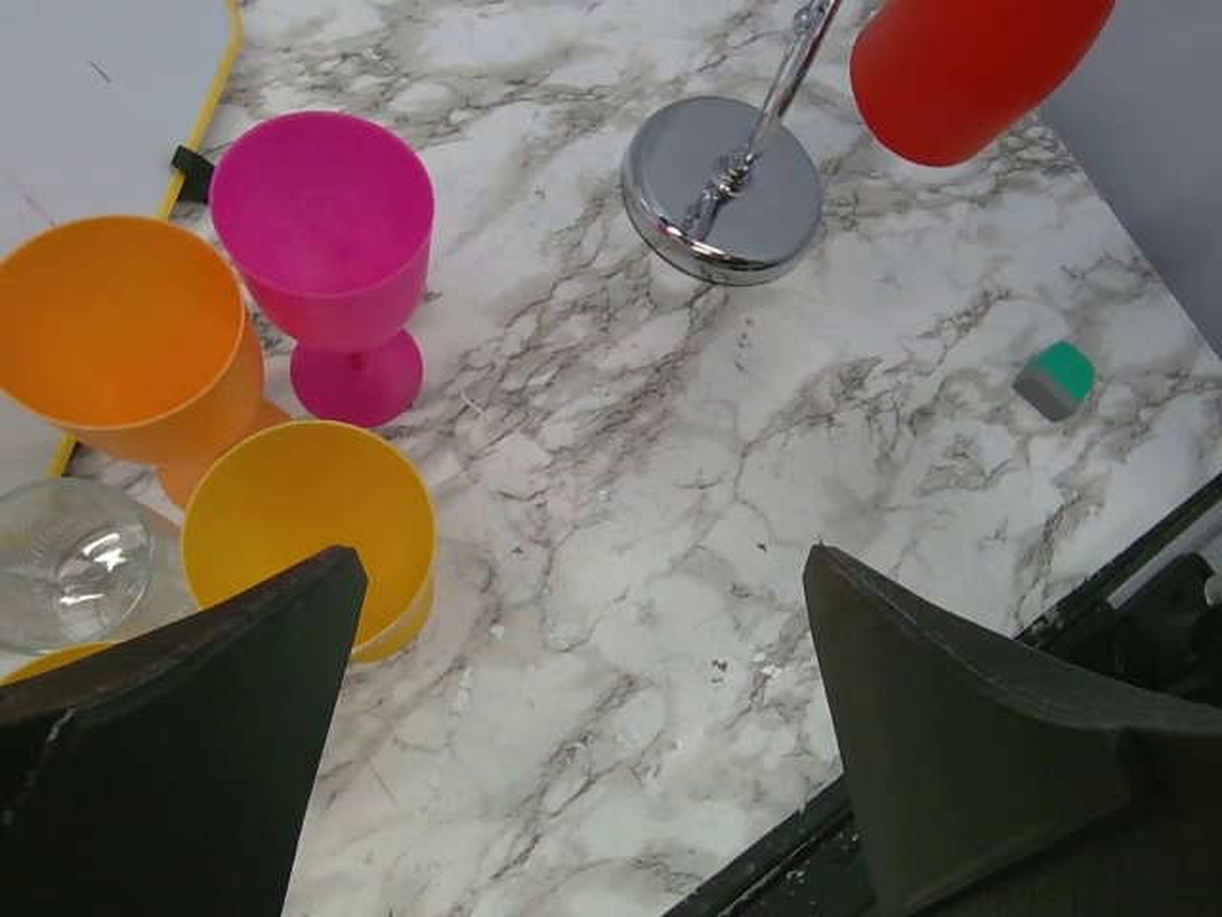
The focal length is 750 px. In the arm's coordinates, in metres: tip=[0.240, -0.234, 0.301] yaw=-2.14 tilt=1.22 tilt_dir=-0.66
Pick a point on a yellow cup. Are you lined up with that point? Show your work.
Yellow cup: pixel (302, 488)
Going straight down, the gripper lands at: (479, 666)
Offset right in the image: about -0.082 m
Offset up in the image: about 0.057 m
Image right, in the arm's axes = (cos(yaw), sin(yaw)) = (cos(-2.14), sin(-2.14)) = (-0.539, -0.842)
Image up, in the arm's axes = (-sin(yaw), cos(yaw)) = (0.842, -0.539)
Move = offset right * image right + offset up * image up = -0.082 * (-0.539, -0.842) + 0.057 * (0.842, -0.539) = (0.092, 0.038) m
Target = tip + move = (0.240, -0.234) + (0.092, 0.038) = (0.332, -0.196) m
Distance to move = sqrt(0.092^2 + 0.038^2) = 0.100 m
Lined up (within 0.02 m)? 0.100 >= 0.02, so no
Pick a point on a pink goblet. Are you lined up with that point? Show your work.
Pink goblet: pixel (319, 199)
Going straight down, the gripper lands at: (479, 666)
Offset right in the image: about -0.091 m
Offset up in the image: about 0.189 m
Image right, in the arm's axes = (cos(yaw), sin(yaw)) = (cos(-2.14), sin(-2.14)) = (-0.539, -0.842)
Image up, in the arm's axes = (-sin(yaw), cos(yaw)) = (0.842, -0.539)
Move = offset right * image right + offset up * image up = -0.091 * (-0.539, -0.842) + 0.189 * (0.842, -0.539) = (0.208, -0.025) m
Target = tip + move = (0.240, -0.234) + (0.208, -0.025) = (0.448, -0.259) m
Distance to move = sqrt(0.208^2 + (-0.025)^2) = 0.209 m
Lined up (within 0.02 m)? 0.209 >= 0.02, so no
